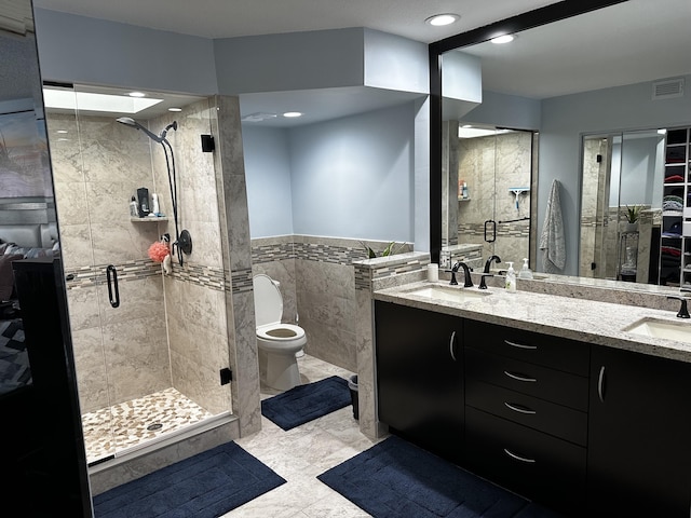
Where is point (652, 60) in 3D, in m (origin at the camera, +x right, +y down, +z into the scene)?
(1.42, -0.91, 2.16)

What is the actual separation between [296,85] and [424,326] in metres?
1.54

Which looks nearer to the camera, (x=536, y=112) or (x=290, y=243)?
(x=536, y=112)

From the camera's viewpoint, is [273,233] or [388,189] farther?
[273,233]

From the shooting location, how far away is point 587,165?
7.99 feet

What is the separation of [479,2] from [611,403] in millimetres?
1934

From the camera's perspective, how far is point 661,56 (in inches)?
83.9

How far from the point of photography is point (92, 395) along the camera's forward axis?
3.16 metres

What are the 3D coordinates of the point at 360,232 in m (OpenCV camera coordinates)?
(0.12, -0.21, 3.79)

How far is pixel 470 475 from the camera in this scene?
2.51 meters

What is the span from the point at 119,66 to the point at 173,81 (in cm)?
28

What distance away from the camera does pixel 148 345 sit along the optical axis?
3.58m

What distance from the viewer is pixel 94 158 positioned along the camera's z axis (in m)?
3.23

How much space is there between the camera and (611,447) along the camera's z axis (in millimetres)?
1907

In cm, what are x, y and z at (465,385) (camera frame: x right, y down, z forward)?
(62, 66, 243)

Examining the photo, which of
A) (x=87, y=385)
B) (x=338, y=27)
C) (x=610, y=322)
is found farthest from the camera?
(x=87, y=385)

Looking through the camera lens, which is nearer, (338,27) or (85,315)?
(338,27)

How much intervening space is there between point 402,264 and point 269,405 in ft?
4.82

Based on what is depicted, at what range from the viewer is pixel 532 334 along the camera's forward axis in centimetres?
212

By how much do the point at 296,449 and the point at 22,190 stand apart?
8.78ft

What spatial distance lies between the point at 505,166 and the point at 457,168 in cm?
33

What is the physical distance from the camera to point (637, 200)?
2.25 meters

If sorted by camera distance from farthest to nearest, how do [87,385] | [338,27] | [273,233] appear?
1. [273,233]
2. [87,385]
3. [338,27]
